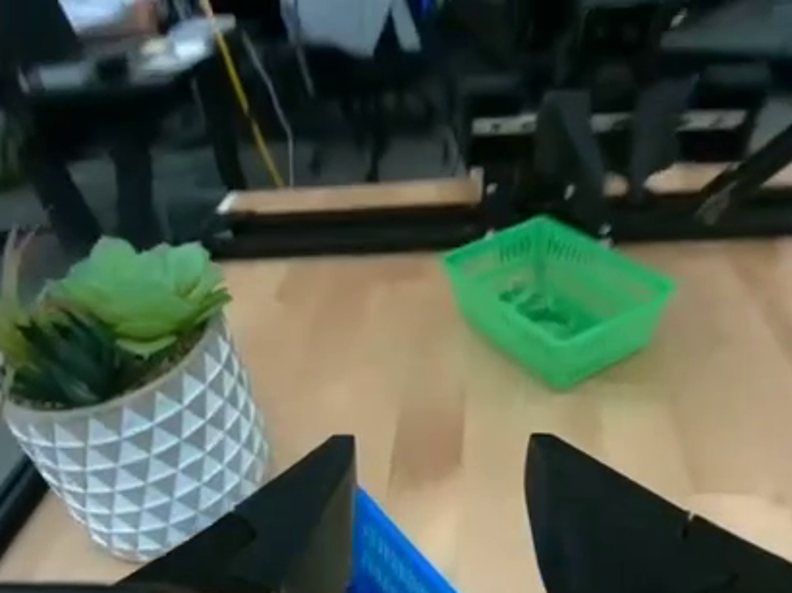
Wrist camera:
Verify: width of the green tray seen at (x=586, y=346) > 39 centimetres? no
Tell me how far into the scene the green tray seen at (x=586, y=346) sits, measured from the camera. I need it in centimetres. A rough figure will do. 43 centimetres, roughly.
